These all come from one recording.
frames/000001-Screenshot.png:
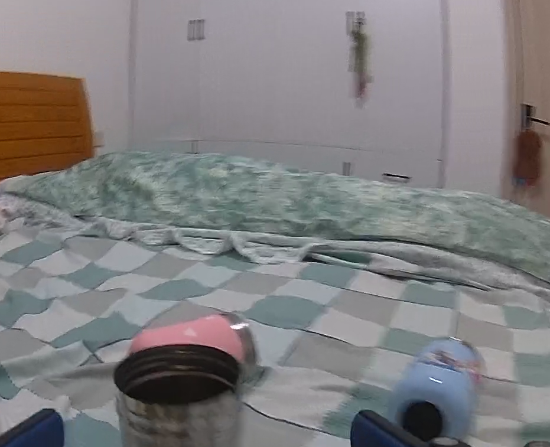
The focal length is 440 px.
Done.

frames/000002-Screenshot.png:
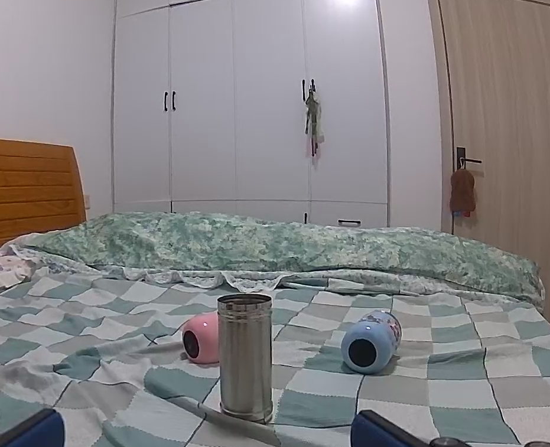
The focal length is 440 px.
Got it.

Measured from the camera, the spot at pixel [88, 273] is 129.3 cm away.
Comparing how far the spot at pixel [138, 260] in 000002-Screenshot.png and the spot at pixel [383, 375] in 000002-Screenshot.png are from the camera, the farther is the spot at pixel [138, 260] in 000002-Screenshot.png.
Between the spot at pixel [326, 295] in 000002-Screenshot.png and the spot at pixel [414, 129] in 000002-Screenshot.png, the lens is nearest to the spot at pixel [326, 295] in 000002-Screenshot.png.
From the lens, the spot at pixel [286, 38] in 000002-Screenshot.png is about 242.8 cm away.
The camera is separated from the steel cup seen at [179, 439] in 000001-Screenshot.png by 17.2 cm.
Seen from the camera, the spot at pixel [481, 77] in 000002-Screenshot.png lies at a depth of 219.0 cm.
